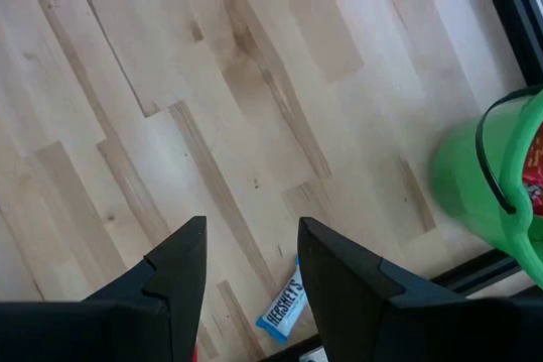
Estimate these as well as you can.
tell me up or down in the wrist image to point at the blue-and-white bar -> Needs to go down.
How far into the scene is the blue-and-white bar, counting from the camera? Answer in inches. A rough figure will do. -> Depth: 13 in.
